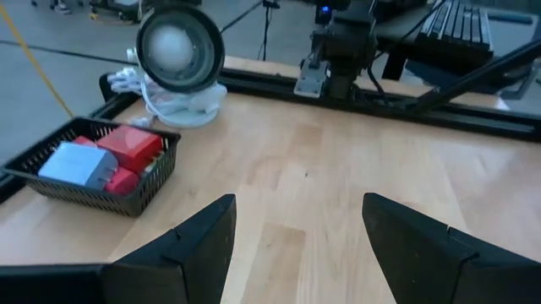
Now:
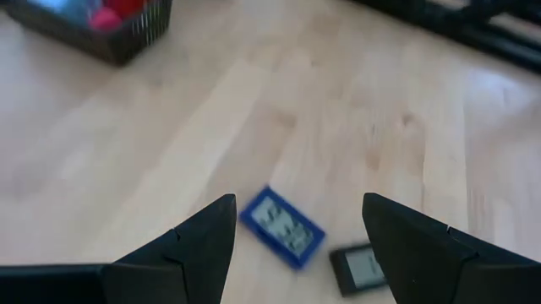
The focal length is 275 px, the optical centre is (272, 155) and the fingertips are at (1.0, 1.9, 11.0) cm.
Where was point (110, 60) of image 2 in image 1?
[129, 214]
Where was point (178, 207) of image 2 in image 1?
out of view
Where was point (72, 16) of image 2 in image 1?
[94, 186]
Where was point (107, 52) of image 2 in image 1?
[127, 209]
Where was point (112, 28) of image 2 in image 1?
[132, 189]
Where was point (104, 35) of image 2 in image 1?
[125, 197]
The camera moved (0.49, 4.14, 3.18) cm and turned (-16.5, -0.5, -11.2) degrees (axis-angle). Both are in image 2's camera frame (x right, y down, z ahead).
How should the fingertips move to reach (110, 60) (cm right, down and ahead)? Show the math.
Match in image 1: (129, 214)
Lens distortion: small
Corrected for the turn = (129, 214) rotated by (16.5, 0.5, 11.2) degrees = (132, 106)
Disparity in y = 106 − 60 = 46 px
Pixels from centre = 106 − 155 = -49 px
Depth = (focal length × move down − pixels from centre × move ahead) / disparity = (275 × 4.14 − (-49) × 3.18) / 46 = (1138.5 − (-155.82)) / 46 = 1294.32 / 46 = 28.1 cm
Right of the camera ≈ -16.8 cm
Down from the camera ≈ -9.8 cm
Offset = (right, down, depth) − fingertips = (-16.8, -9.8, 28.1) − (1.0, 1.9, 11.0) = (-17.8, -11.7, 17.1) cm
If I closed now, would that point be between the fingertips? no
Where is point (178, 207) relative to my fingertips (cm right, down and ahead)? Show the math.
Match in image 1: out of view, so can't triangulate
Estimated depth ≈ 21.5 cm
Right of the camera = (x − centre x) × depth / focal length = (178 − 272) × 21.5 / 275 = -7.3 cm
Down from the camera = (y − centre y) × depth / focal length = (207 − 155) × 21.5 / 275 = 4.1 cm
Offset = (right, down, depth) − fingertips = (-7.3, 4.1, 21.5) − (1.0, 1.9, 11.0) = (-8.3, 2.2, 10.5) cm
If I closed now, would that point be between the fingertips? no
